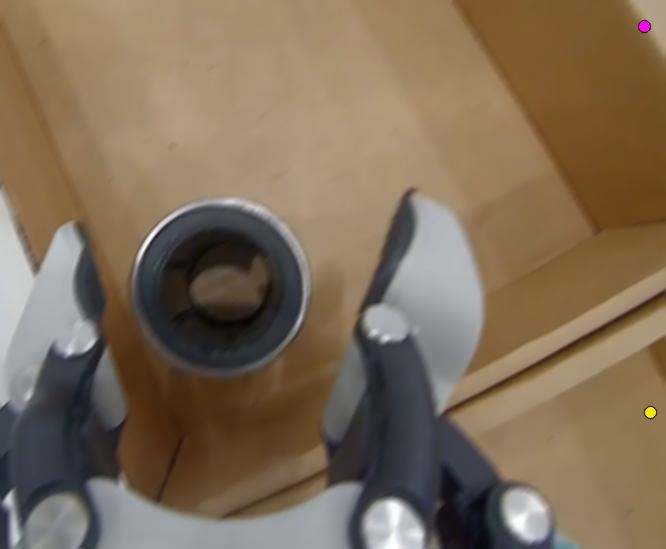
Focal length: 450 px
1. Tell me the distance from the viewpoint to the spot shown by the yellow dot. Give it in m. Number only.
0.218
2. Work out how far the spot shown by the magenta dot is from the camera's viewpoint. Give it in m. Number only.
0.151
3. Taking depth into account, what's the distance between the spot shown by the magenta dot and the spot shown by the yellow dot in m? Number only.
0.157
